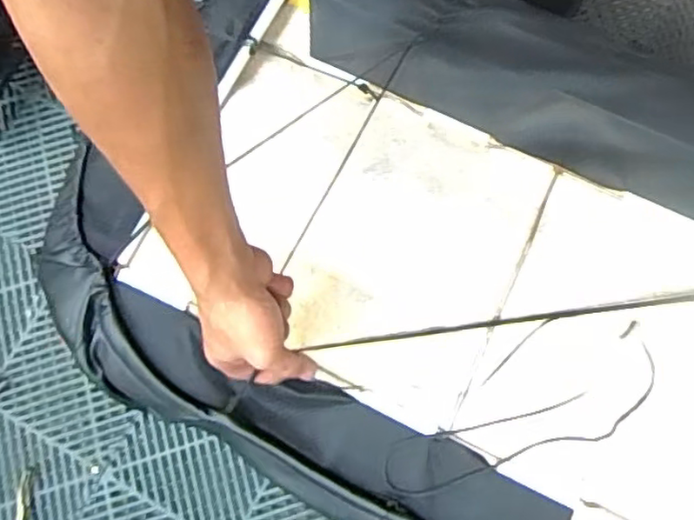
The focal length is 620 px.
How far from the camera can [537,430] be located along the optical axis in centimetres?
58.0

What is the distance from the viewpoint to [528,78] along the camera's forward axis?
0.646 metres

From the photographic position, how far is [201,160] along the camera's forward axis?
39.5 centimetres

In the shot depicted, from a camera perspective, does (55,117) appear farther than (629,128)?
Yes

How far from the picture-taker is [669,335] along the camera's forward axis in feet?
1.875

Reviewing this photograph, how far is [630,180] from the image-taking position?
620 millimetres

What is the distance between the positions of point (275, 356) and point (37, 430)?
0.562 m

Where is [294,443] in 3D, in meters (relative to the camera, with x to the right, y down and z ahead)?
(-0.043, 0.164, 0.602)

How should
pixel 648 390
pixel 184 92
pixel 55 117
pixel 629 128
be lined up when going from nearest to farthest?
pixel 184 92, pixel 648 390, pixel 629 128, pixel 55 117

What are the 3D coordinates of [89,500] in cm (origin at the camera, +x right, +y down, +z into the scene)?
(-31.9, 30.0, 88.8)

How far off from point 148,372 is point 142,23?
380 millimetres

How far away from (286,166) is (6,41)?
0.460 meters

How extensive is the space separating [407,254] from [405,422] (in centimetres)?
16.1

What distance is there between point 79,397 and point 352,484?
1.569 feet

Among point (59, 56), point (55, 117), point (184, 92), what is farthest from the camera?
point (55, 117)

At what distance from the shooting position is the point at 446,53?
655mm

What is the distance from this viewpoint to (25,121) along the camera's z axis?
0.974m

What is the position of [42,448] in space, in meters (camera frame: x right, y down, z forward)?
(-0.386, 0.238, 0.907)

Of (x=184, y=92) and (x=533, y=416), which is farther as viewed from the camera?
(x=533, y=416)

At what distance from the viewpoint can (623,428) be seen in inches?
22.30

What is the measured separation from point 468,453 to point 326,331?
0.174m

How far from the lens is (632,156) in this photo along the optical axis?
62.2 cm

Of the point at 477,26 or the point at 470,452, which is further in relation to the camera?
the point at 477,26
